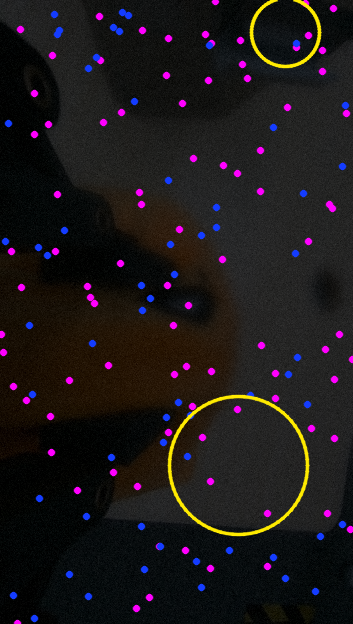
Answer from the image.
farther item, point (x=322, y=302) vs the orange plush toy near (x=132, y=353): point (x=322, y=302)
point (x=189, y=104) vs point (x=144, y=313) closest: point (x=144, y=313)
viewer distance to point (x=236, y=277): 11.8 inches
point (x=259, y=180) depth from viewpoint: 12.8 inches
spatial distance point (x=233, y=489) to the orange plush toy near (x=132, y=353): 10.2 inches
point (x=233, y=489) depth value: 11.1 inches
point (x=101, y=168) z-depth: 9.6 inches
